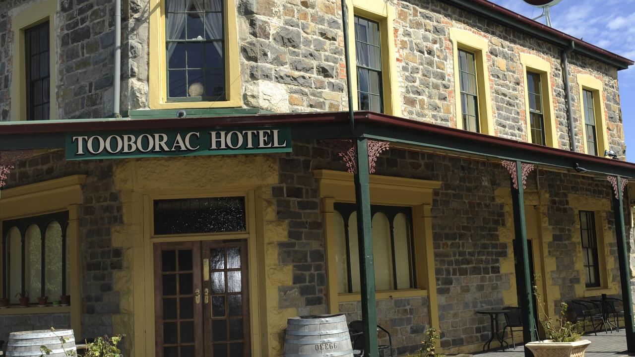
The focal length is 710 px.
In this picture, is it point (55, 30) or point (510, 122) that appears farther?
point (510, 122)

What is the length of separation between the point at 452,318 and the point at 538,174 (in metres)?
4.07

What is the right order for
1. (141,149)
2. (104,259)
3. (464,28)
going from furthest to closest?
(464,28) > (104,259) > (141,149)

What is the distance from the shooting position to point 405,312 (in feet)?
36.3

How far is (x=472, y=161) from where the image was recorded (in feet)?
42.0

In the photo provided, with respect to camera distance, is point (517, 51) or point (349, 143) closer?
point (349, 143)

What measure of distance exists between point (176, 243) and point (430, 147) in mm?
3597

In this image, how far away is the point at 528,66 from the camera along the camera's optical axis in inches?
561

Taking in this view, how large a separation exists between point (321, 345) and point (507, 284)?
6.74 metres

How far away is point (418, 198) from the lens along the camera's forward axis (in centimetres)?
1167

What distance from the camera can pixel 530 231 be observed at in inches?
553

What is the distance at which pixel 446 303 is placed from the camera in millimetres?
11781

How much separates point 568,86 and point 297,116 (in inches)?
356

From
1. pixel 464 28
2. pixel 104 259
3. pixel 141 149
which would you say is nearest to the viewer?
pixel 141 149

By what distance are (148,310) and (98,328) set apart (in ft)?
2.79

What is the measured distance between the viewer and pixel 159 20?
9453 millimetres

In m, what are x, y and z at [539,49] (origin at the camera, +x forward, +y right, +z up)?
(14.76, 4.60, 2.66)

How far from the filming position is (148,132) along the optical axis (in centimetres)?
808

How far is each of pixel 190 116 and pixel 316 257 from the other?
258 cm

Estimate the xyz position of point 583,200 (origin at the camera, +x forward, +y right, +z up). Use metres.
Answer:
(15.55, 5.79, -0.47)

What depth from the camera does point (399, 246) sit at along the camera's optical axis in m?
11.7

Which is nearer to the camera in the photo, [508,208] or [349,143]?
[349,143]

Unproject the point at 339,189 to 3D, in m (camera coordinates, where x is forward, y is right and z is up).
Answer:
(10.38, 0.32, -0.16)
